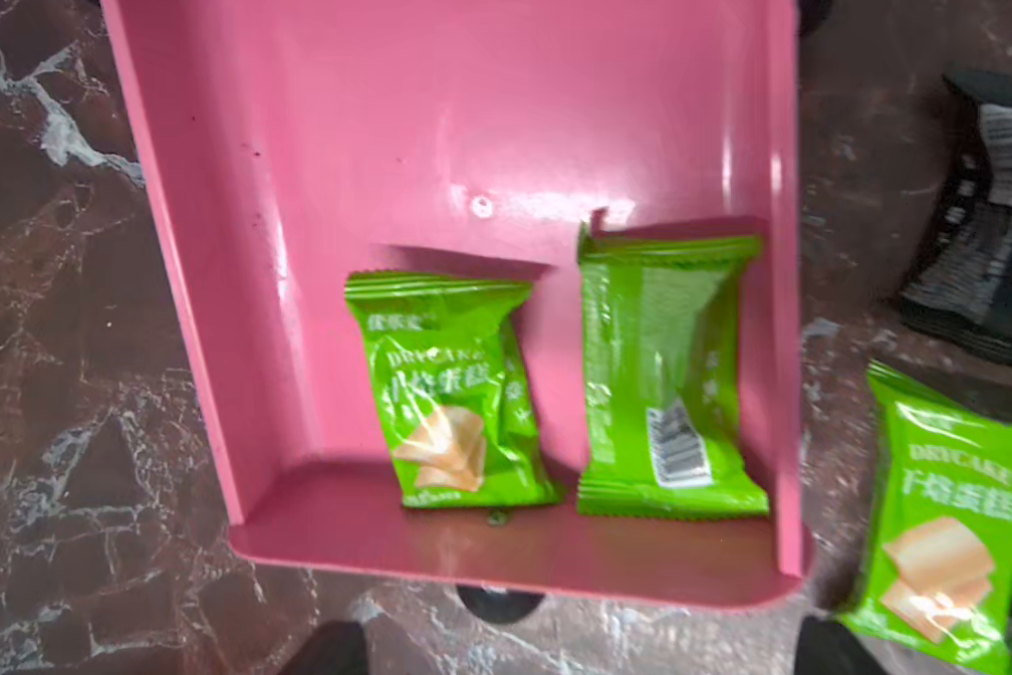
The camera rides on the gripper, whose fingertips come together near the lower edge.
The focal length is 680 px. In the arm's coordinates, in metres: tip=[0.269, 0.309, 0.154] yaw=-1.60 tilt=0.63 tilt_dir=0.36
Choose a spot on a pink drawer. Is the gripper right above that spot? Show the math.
Pink drawer: pixel (410, 94)
Where the gripper would land: (674, 503)
Gap right in the picture ≈ -0.072 m
Gap up in the picture ≈ 0.108 m
Picture right, in the arm's axes = (cos(yaw), sin(yaw)) = (cos(-1.60), sin(-1.60)) = (-0.029, -1.000)
Picture up, in the arm's axes = (-sin(yaw), cos(yaw)) = (1.000, -0.029)
Move = gap right * picture right + gap up * picture up = -0.072 * (-0.029, -1.000) + 0.108 * (1.000, -0.029) = (0.110, 0.069) m
Goal = tip + move = (0.269, 0.309) + (0.110, 0.069) = (0.379, 0.378) m
Length of the move = sqrt(0.110^2 + 0.069^2) = 0.130 m
Lined up (within 0.02 m)? 0.130 >= 0.02, so no
